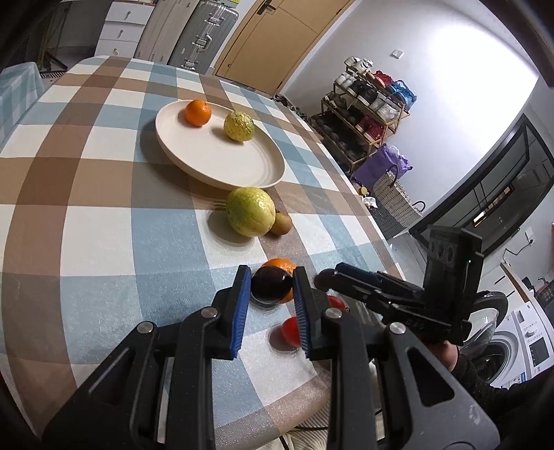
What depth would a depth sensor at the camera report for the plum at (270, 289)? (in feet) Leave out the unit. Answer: 0.4
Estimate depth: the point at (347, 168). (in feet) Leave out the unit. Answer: 5.7
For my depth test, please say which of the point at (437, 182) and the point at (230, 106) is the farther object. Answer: point at (437, 182)
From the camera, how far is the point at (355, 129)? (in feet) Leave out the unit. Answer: 5.2
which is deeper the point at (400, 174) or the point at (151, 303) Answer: point at (400, 174)
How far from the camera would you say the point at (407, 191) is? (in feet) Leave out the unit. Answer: 5.1
